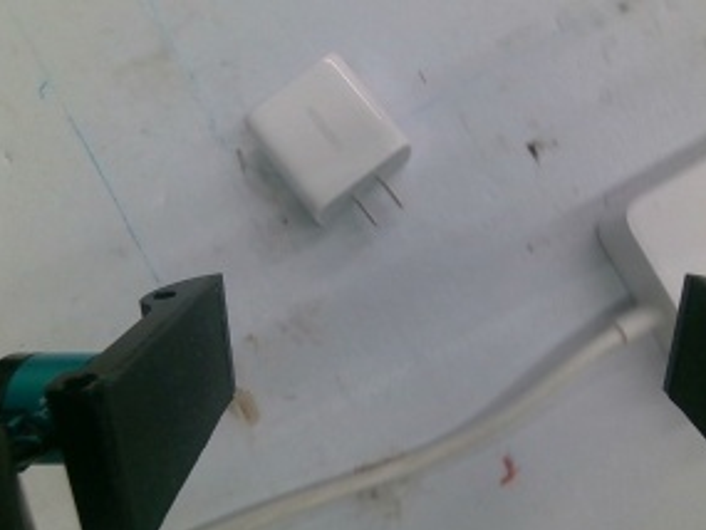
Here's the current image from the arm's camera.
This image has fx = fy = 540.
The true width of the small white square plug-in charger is 4.7cm.
